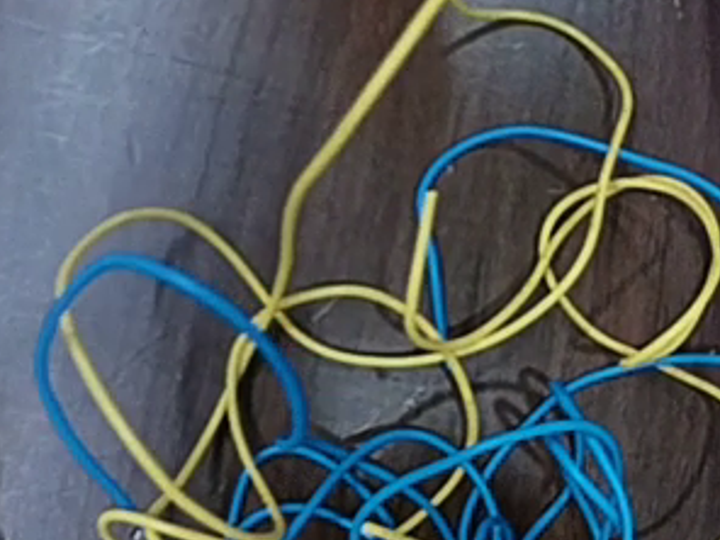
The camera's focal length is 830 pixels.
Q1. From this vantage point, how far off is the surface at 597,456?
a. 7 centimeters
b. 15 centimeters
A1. b

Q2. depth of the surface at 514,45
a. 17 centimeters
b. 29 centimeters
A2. a

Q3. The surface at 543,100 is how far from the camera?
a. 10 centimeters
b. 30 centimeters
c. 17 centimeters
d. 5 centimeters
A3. c

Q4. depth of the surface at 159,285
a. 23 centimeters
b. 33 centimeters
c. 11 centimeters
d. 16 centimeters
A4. d

